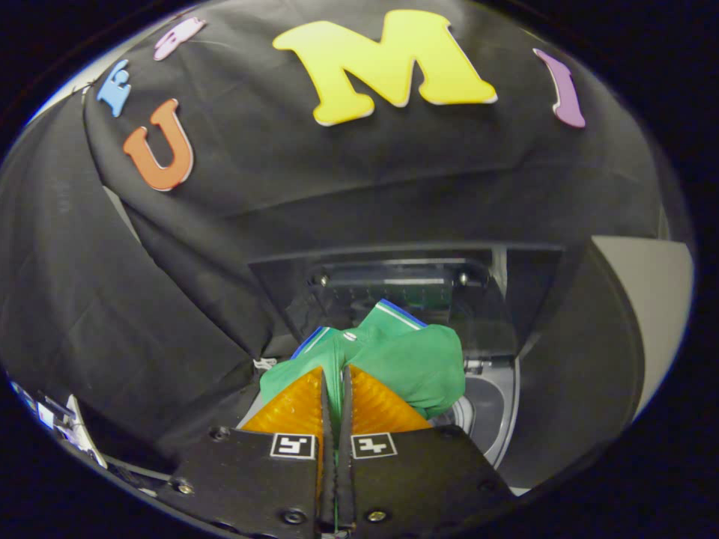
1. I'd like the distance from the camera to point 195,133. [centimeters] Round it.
about 38 centimeters
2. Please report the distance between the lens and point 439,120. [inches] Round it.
about 14 inches
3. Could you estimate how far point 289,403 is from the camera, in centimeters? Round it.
about 9 centimeters
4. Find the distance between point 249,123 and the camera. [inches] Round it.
about 15 inches
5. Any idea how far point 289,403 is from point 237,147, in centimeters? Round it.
about 56 centimeters
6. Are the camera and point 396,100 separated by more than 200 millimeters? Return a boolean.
true
